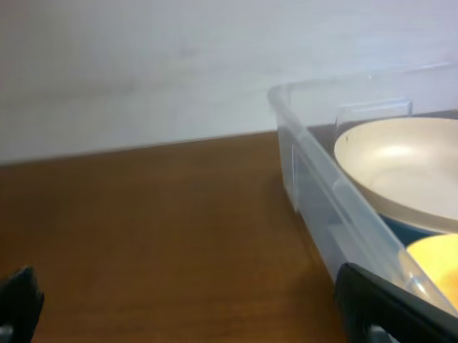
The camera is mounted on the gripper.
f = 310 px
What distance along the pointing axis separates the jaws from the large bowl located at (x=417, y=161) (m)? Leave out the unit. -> 0.276
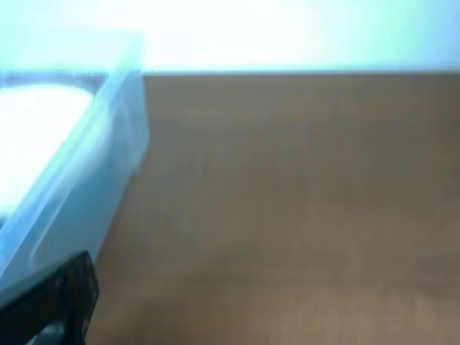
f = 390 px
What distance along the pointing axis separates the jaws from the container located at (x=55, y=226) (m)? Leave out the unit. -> 0.145
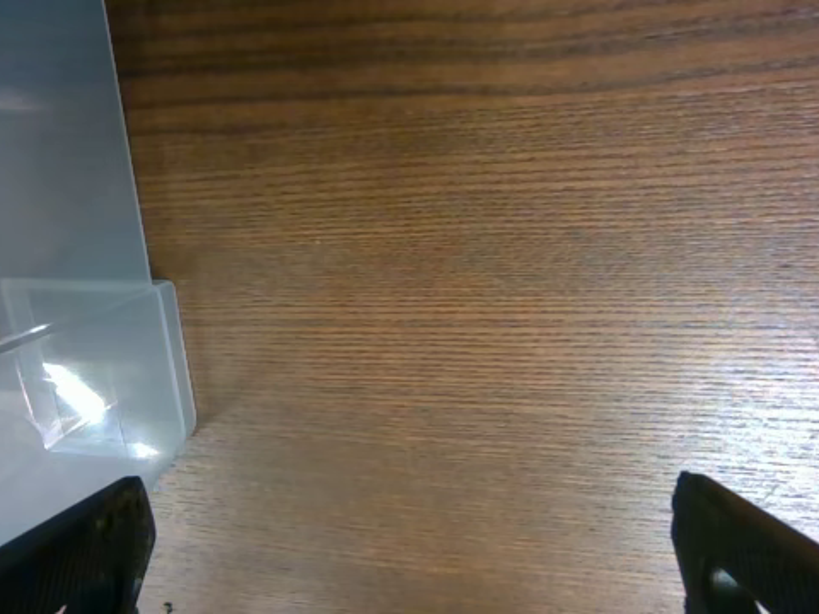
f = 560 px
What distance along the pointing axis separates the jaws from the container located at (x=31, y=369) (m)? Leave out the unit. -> 0.127
